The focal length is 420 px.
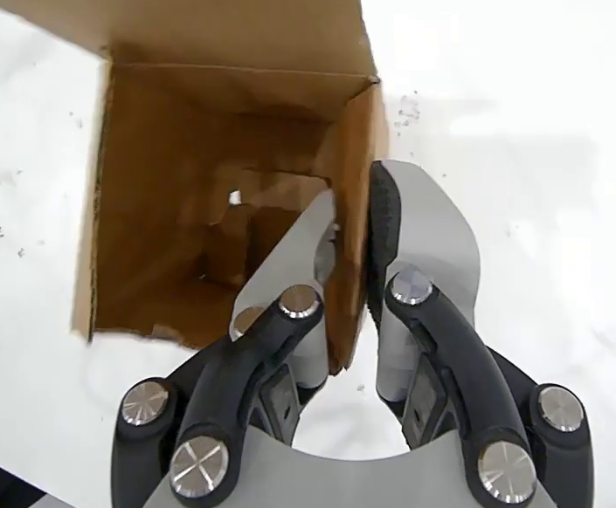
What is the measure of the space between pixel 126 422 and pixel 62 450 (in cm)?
26.4

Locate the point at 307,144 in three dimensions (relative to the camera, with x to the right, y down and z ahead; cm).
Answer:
(-0.4, -5.0, 19.8)

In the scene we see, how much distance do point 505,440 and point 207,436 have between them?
44 mm

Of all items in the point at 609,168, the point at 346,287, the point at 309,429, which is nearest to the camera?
the point at 346,287

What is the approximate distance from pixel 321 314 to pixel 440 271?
0.028 metres

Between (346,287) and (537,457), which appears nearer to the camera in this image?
(537,457)

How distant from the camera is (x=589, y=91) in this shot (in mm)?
166

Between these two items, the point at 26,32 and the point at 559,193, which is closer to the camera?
the point at 559,193

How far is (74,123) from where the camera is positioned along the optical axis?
0.260 meters

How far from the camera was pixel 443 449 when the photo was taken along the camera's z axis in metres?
0.066

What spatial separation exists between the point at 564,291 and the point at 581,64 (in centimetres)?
10.6

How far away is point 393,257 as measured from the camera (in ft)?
0.319

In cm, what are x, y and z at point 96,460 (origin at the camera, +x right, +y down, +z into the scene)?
(-12.7, 12.3, 29.0)

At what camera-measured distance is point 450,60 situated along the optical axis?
0.185 m

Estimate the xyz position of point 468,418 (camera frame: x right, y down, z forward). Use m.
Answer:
(0.025, 0.027, 0.069)

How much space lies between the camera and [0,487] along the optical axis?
0.838 meters

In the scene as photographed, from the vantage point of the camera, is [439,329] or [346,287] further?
[346,287]

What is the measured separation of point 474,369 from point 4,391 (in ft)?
1.079

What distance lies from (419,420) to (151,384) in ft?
0.167

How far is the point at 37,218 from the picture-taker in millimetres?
278

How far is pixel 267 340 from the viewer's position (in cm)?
8.5

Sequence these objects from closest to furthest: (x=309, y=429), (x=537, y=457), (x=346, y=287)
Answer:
(x=537, y=457), (x=346, y=287), (x=309, y=429)

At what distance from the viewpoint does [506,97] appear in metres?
0.179
